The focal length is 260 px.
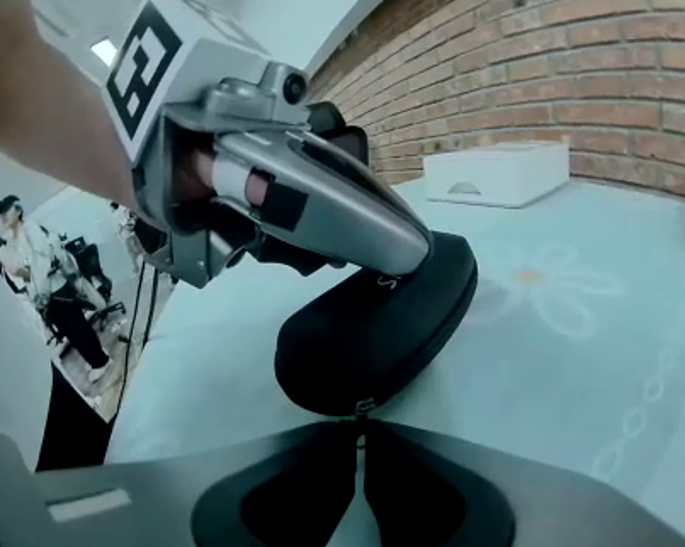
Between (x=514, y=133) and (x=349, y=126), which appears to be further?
(x=349, y=126)

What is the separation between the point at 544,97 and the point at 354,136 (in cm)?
80.0

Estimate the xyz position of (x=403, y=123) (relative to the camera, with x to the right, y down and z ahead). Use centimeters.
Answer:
(23.2, -60.4, 94.3)

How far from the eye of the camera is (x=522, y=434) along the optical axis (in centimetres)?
8.5

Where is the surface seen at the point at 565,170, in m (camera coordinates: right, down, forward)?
(0.426, -0.213, 0.385)

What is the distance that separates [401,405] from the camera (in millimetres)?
121

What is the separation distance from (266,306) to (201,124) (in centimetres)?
19.7

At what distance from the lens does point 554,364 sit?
4.27 inches

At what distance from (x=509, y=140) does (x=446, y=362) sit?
0.715 metres

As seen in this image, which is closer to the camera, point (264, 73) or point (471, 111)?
point (264, 73)

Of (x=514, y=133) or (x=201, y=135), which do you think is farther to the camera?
(x=514, y=133)

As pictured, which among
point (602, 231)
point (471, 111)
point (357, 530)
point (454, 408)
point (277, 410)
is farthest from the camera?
point (471, 111)

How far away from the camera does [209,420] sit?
0.145m

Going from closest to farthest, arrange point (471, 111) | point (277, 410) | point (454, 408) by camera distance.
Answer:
point (454, 408)
point (277, 410)
point (471, 111)

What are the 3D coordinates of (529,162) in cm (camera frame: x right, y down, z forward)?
(27.3, -17.3, 31.5)

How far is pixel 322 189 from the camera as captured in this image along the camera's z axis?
10.5 centimetres

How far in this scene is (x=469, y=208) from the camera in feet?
1.258

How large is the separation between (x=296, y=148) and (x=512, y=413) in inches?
6.58

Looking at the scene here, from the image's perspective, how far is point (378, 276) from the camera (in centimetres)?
13.3

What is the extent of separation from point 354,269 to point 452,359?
16.8cm

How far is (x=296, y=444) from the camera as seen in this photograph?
80mm

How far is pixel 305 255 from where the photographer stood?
6.57 inches

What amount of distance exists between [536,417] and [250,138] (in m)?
0.185
